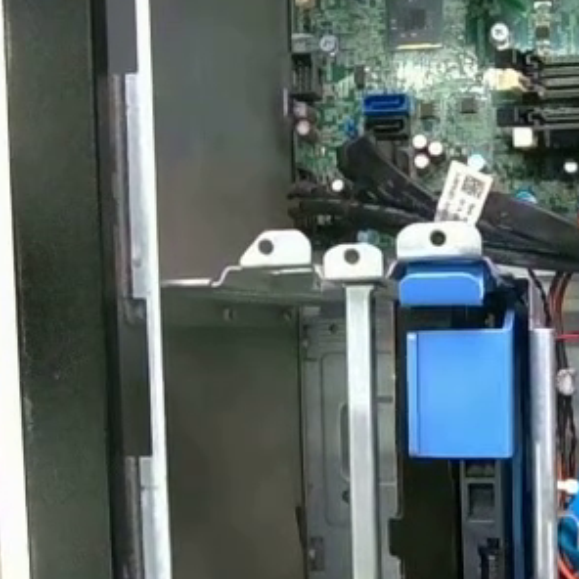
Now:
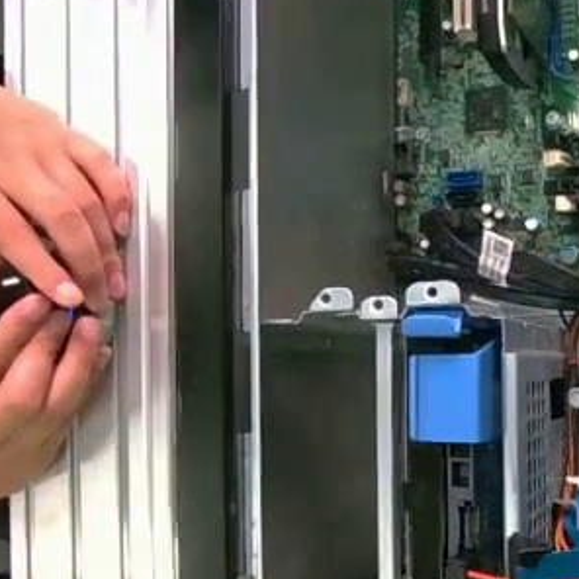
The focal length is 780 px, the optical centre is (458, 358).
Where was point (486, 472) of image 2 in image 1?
[512, 494]
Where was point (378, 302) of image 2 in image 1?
[352, 252]
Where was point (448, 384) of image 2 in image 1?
[465, 373]
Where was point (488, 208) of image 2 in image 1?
[420, 141]
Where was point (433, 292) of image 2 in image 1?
[439, 238]
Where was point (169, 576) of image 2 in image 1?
out of view
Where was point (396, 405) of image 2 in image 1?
[374, 405]
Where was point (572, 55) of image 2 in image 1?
out of view
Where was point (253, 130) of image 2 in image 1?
out of view
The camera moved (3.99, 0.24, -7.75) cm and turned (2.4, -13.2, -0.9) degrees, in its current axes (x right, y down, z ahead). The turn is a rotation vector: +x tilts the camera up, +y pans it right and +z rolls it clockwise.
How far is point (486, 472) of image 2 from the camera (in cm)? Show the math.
Match in image 1: (512, 494)
Lens distortion: small
With the camera's turn undone = (512, 494) rotated by (-2.4, 13.2, 0.9) degrees = (698, 537)
Shift in x = 698 − 486 = 212 px
Pixels from centre = 698 − 458 = 240 px
Depth = (focal length × move right − pixels from centre × move ahead) ÷ shift = (780 × 3.99 − 240 × (-7.75)) ÷ 212 = (3112.2 − (-1860)) ÷ 212 = 4972.2 ÷ 212 = 23.5 cm
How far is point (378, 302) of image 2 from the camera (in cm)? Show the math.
Match in image 1: (352, 252)
Lens distortion: small
With the camera's turn undone = (352, 252) rotated by (-2.4, 13.2, 0.9) degrees = (534, 285)
Shift in x = 534 − 378 = 156 px
Pixels from centre = 534 − 458 = 76 px
Depth = (focal length × move right − pixels from centre × move ahead) ÷ shift = (780 × 3.99 − 76 × (-7.75)) ÷ 156 = (3112.2 − (-589)) ÷ 156 = 3701.2 ÷ 156 = 23.7 cm
